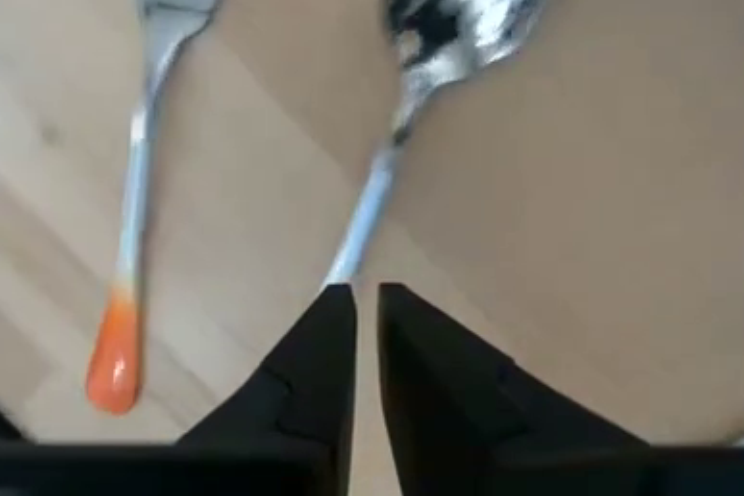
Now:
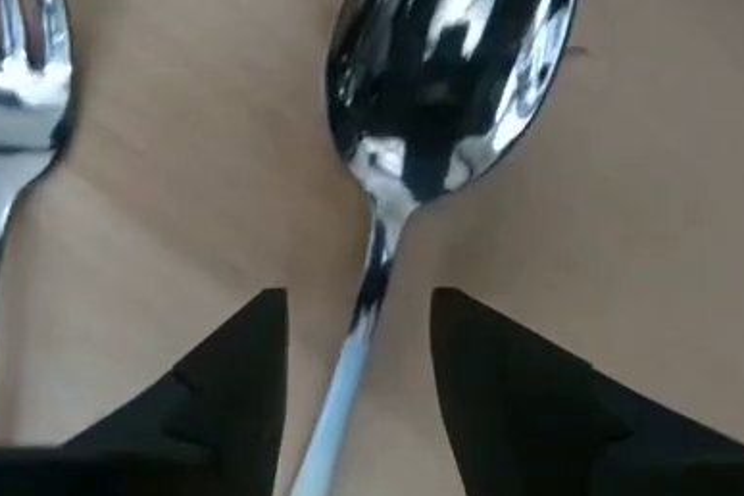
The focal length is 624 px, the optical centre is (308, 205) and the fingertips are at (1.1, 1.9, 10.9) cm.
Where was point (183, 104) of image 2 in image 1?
out of view
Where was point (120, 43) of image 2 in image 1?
out of view
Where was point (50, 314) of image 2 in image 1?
[189, 131]
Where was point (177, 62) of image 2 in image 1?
out of view
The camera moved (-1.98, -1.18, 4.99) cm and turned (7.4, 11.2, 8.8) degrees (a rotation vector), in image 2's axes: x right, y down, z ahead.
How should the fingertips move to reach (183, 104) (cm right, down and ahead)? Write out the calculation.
In image 1: out of view, so can't triangulate
Depth by eye ≈ 10.6 cm
Right of the camera = (x - centre x) * depth / focal length = (183 - 308) * 10.6 / 624 = -2.1 cm
Down from the camera = (y - centre y) * depth / focal length = (104 - 205) * 10.6 / 624 = -1.7 cm
Offset = (right, down, depth) - fingertips = (-2.1, -1.7, 10.6) - (1.1, 1.9, 10.9) = (-3.2, -3.6, -0.3) cm
If I closed now, would that point be between the fingertips? no
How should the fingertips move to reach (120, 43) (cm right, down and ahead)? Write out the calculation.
In image 1: out of view, so can't triangulate
Depth by eye ≈ 10.4 cm
Right of the camera = (x - centre x) * depth / focal length = (120 - 308) * 10.4 / 624 = -3.1 cm
Down from the camera = (y - centre y) * depth / focal length = (43 - 205) * 10.4 / 624 = -2.7 cm
Offset = (right, down, depth) - fingertips = (-3.1, -2.7, 10.4) - (1.1, 1.9, 10.9) = (-4.2, -4.6, -0.5) cm
If I closed now, would that point be between the fingertips? no
